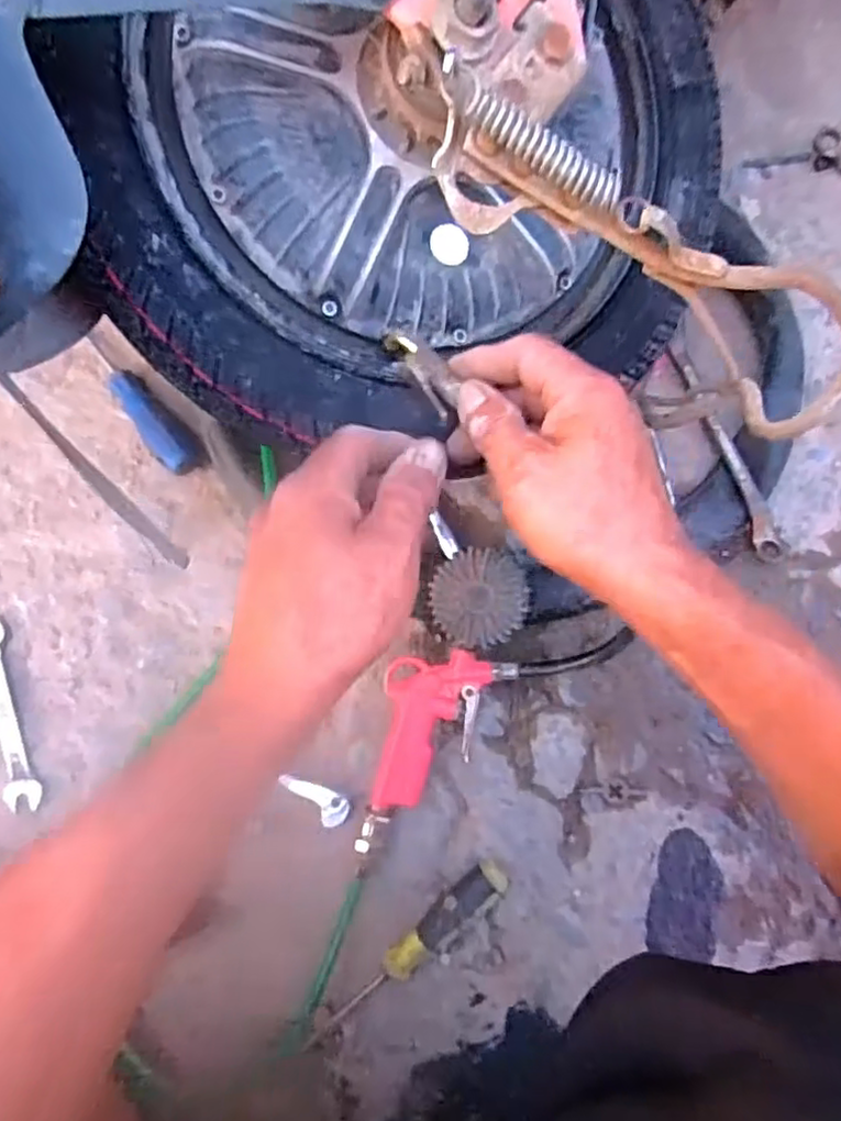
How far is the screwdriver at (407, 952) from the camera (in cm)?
51.3
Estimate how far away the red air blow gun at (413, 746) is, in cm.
52.5
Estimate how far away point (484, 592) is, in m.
0.497
